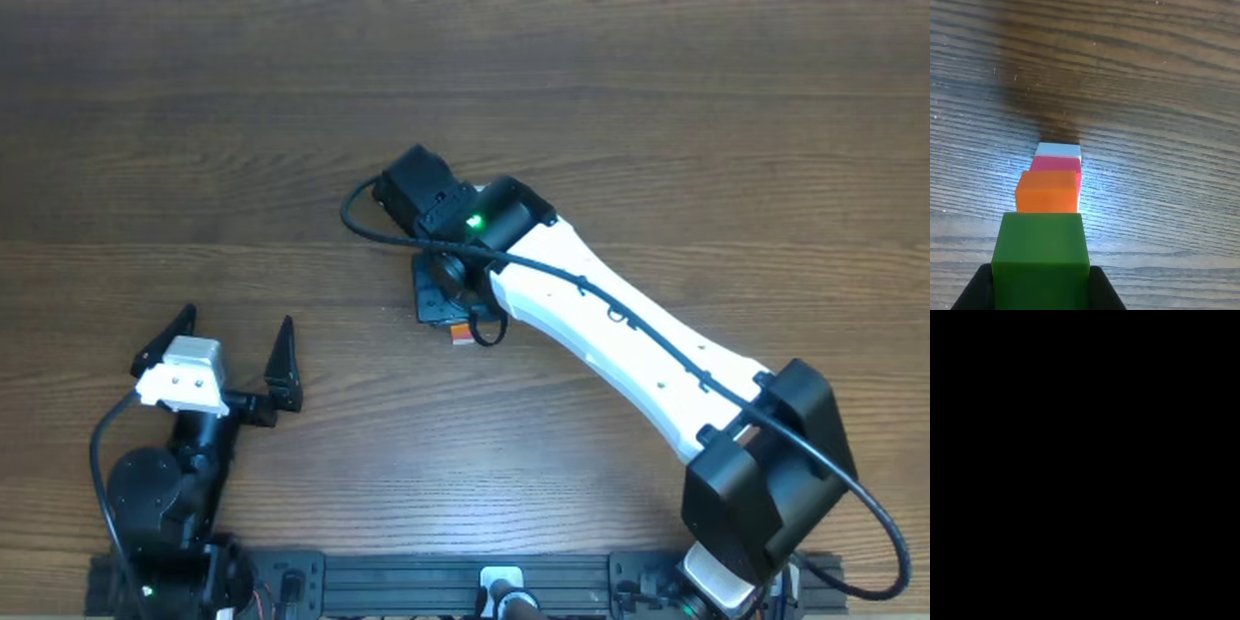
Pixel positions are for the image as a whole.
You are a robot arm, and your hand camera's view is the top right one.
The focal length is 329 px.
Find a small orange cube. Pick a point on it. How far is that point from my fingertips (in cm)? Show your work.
Where the fingertips would meet: pixel (1041, 284), depth ~ 9.9 cm
Small orange cube: pixel (1048, 192), depth ~ 13.8 cm
Ahead = object depth - fingertip depth = 13.8 - 9.9 = 3.9 cm
Right of the fingertips ~ 0.3 cm
Down from the fingertips ~ -2.7 cm
Distance = sqrt(ahead**2 + right**2 + down**2) = sqrt(3.9**2 + 0.3**2 + (-2.7)**2) = 4.8 cm
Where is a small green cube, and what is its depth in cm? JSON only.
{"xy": [1040, 262], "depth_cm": 8.7}
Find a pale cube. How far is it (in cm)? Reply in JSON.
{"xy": [1058, 150], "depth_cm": 19.1}
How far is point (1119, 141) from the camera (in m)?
0.202
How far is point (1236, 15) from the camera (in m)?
0.175
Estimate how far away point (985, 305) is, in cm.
8.3
